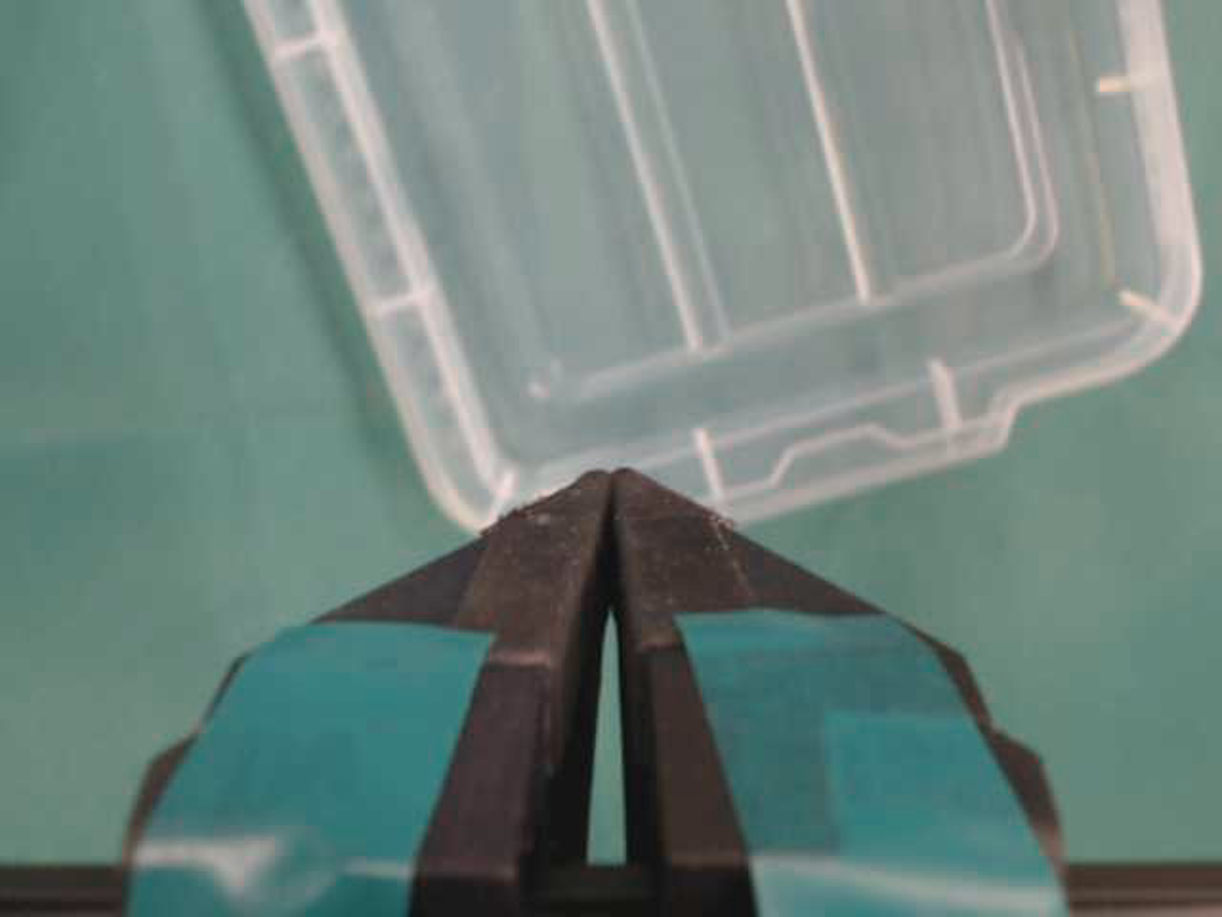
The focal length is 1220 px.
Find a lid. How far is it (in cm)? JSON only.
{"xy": [766, 256], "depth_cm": 29.8}
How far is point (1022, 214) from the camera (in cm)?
29.8
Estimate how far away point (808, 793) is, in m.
0.069
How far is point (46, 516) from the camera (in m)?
0.313
